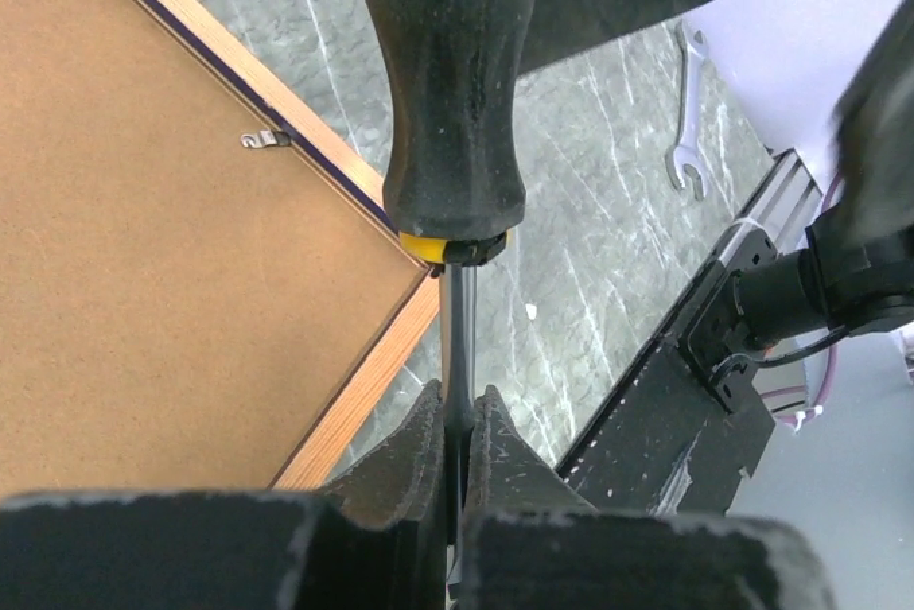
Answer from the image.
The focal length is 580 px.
> Which of the hardboard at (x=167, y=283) or the small metal clip is nearest the gripper's fingertips?
The hardboard.
> Is the screwdriver at (x=448, y=39) less than 0.2 m away from the gripper tips or not?
Yep.
